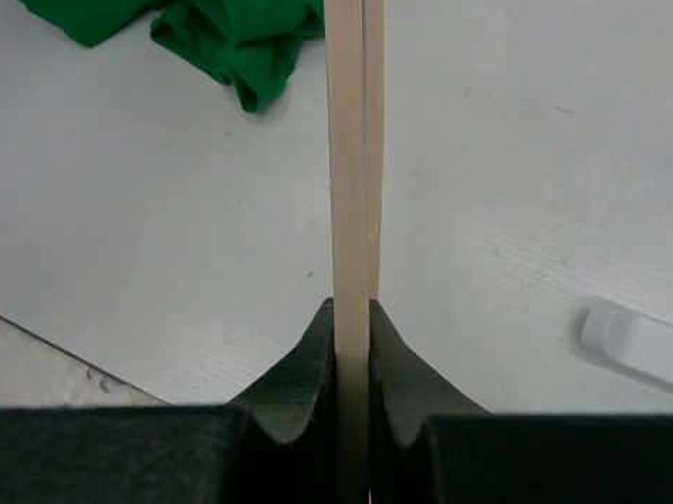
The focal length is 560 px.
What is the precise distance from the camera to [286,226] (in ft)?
1.253

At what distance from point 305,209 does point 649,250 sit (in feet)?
0.710

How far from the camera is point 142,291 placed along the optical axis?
39.8 cm

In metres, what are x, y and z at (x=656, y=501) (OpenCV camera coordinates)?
(0.018, 0.014, 0.030)

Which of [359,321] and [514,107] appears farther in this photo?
[514,107]

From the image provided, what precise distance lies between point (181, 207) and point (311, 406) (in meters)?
0.345

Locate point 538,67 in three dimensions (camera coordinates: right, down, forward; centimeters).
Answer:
(13.4, -12.3, 36.0)

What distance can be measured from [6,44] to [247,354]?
348 mm

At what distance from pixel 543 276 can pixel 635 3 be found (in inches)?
7.64

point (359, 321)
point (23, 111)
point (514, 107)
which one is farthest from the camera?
point (23, 111)

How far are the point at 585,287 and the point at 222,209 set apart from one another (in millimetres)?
244

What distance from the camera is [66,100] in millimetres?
449

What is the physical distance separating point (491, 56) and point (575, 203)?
0.116m

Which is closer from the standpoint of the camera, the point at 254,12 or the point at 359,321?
the point at 359,321

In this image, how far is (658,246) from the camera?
32.2 cm

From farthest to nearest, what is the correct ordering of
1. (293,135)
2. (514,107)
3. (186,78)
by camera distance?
(186,78)
(293,135)
(514,107)

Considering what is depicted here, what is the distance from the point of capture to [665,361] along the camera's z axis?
0.292 meters

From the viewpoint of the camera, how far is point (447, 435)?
34mm

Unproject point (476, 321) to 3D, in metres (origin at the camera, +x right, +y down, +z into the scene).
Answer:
(0.085, 0.042, 0.339)

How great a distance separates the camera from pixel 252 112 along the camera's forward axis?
0.396 metres

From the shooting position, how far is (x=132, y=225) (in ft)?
1.349

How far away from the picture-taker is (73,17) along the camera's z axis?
0.436 m

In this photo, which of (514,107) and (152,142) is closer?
(514,107)
